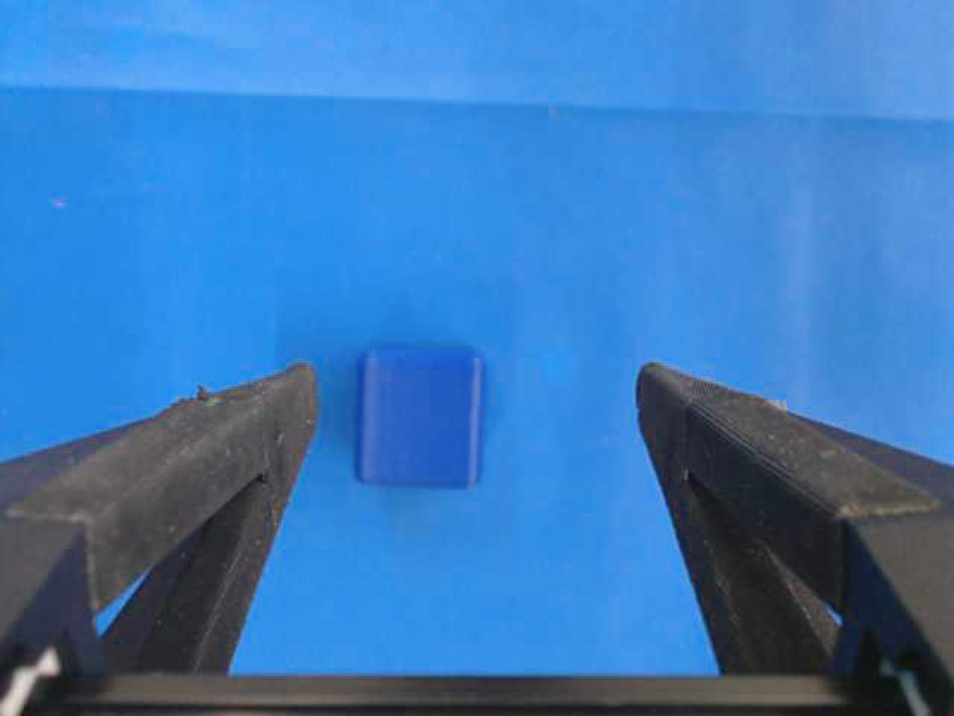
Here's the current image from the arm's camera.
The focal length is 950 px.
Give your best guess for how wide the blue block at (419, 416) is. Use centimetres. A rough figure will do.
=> About 4 cm
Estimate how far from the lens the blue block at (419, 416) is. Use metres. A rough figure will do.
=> About 0.29 m
